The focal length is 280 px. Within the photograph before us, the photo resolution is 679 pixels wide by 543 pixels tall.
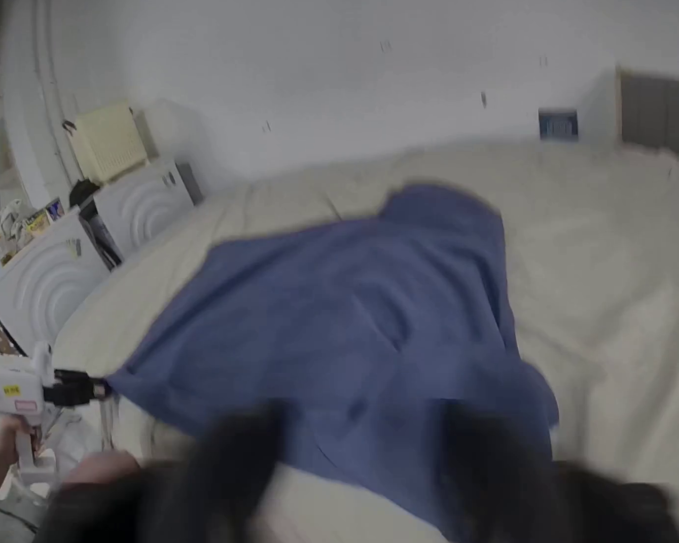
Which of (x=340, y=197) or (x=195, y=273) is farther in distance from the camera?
(x=340, y=197)

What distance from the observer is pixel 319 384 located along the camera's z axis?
23.2 cm

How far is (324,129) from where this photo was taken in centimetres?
115.1

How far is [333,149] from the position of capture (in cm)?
119.7

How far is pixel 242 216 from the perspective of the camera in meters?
0.84

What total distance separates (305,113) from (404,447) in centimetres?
128.8

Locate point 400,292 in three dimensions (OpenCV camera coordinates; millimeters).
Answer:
(72, 25, 327)

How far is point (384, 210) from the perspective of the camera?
20.70 inches

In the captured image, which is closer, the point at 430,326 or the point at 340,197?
the point at 430,326

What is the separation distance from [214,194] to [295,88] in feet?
2.34

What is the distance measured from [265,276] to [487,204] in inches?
16.33

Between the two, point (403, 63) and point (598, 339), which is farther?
point (403, 63)

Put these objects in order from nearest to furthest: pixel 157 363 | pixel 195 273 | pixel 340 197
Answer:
pixel 157 363 < pixel 195 273 < pixel 340 197

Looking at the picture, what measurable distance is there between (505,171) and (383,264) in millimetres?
468

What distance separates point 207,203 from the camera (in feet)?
4.21

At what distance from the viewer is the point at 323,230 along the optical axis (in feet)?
1.70

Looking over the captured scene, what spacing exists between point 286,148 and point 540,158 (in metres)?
1.08

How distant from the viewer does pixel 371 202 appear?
0.60m

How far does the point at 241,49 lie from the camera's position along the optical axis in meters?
1.00

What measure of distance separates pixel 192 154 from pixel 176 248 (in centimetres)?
96.1

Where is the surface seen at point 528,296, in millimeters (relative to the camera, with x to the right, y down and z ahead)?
(214, 28, 271)

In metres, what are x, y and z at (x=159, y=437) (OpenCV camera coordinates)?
(-0.233, 0.205, 0.268)

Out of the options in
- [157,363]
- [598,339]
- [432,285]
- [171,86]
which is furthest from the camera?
[171,86]
